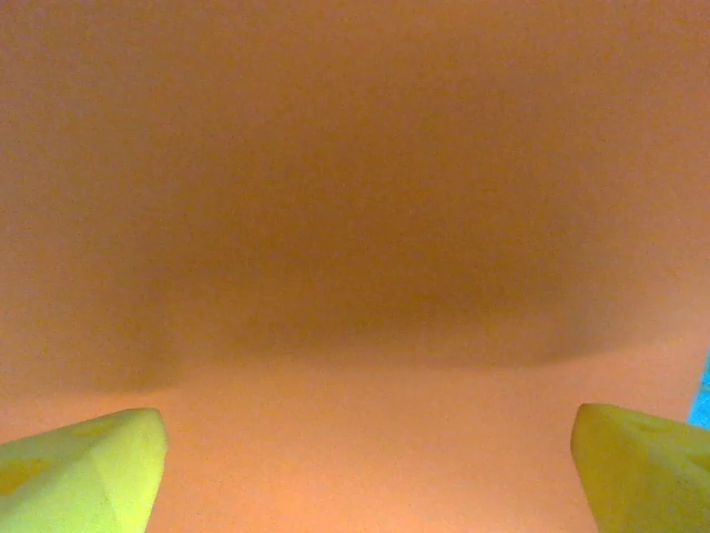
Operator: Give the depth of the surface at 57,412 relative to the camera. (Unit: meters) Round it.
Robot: 0.11 meters.
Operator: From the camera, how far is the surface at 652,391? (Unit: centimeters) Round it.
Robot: 11 centimeters.
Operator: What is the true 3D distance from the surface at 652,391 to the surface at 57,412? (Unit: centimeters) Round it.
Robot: 15 centimeters.
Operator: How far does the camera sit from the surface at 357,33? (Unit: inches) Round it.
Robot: 3 inches.
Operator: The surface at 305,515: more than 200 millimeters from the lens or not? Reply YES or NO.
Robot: NO.
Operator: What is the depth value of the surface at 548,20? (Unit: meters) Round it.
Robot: 0.08 meters.
